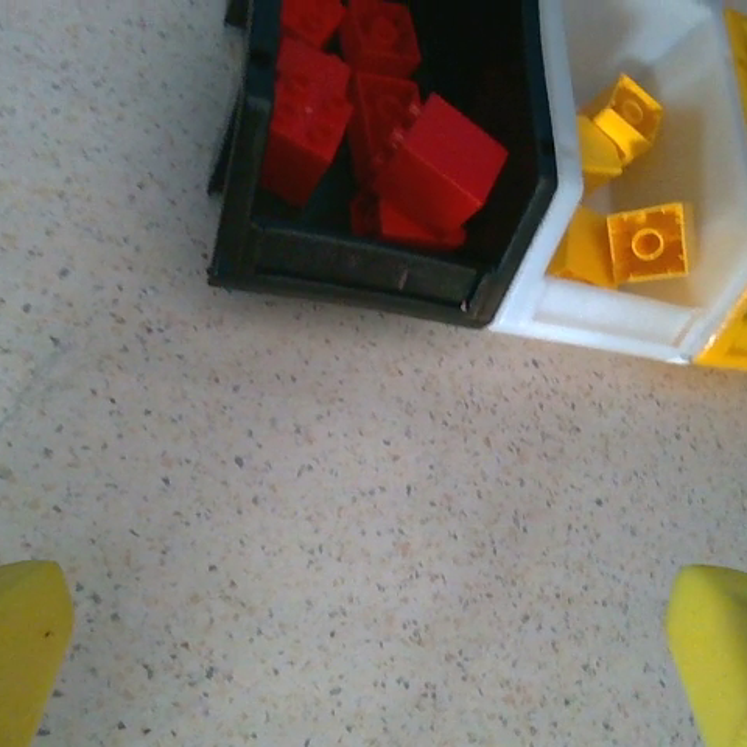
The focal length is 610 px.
jaw alignment to the white bin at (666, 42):
Right 159 millimetres, up 84 millimetres
viewer distance to the white bin:
321 millimetres
